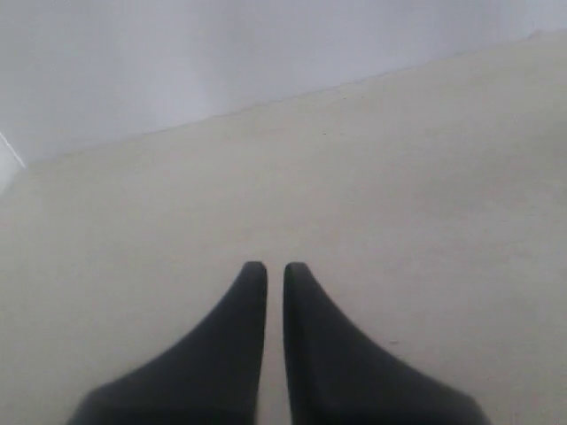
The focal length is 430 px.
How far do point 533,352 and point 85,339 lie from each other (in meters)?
0.33

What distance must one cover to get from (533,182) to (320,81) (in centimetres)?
34.6

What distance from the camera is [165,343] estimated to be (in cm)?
34.0

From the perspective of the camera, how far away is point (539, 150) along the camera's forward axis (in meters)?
0.41

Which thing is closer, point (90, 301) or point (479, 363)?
point (479, 363)

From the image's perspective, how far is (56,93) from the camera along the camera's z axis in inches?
23.58

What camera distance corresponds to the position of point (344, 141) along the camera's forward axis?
1.696 feet

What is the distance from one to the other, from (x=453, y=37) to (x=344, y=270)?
1.424 feet

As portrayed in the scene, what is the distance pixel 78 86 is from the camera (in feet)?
1.99

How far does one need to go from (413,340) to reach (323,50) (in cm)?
44.1

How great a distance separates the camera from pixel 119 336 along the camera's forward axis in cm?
36.0

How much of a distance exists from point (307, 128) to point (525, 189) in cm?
27.1

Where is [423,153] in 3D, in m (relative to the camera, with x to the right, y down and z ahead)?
(0.146, -0.041, 0.454)

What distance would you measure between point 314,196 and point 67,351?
0.840ft

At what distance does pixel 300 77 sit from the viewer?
0.63 m

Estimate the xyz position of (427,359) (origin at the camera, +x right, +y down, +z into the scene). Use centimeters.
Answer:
(9.0, 10.3, 27.2)

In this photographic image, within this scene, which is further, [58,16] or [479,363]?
[58,16]

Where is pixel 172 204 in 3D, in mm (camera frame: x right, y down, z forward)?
(-126, 14, 500)

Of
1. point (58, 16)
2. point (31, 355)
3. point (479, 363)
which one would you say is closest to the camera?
point (479, 363)

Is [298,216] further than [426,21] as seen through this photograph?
No

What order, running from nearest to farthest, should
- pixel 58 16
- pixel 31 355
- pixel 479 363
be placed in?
pixel 479 363 < pixel 31 355 < pixel 58 16

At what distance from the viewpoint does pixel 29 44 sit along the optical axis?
547 mm

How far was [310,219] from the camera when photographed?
415 mm
